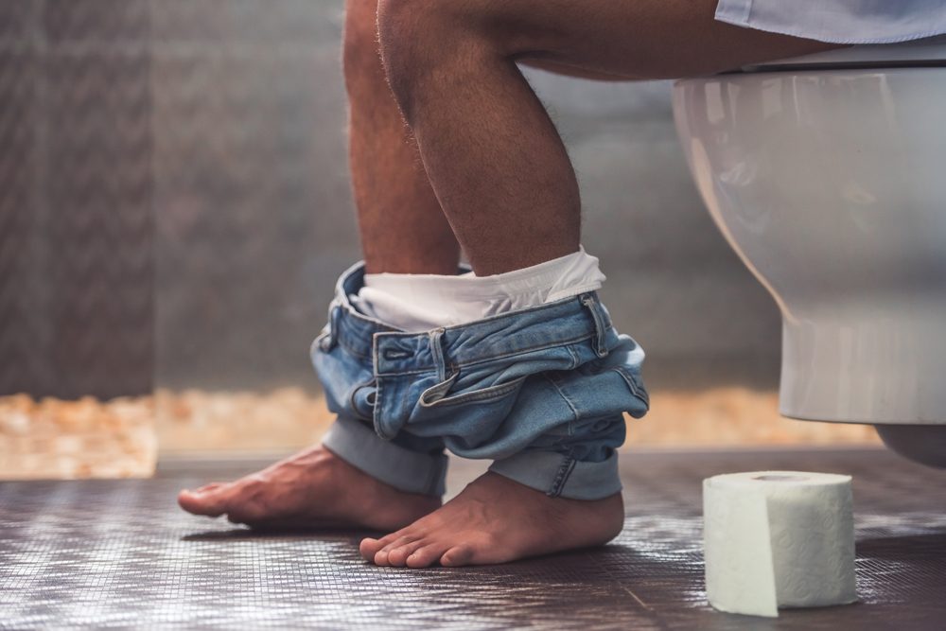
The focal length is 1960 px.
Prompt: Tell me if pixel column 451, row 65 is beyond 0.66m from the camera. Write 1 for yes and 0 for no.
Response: 1

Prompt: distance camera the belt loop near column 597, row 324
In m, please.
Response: 1.63m

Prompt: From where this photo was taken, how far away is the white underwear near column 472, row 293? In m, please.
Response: 1.64m

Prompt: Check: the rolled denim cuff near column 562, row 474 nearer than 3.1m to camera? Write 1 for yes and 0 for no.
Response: 1

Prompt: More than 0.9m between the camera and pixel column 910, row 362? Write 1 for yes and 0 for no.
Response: 1

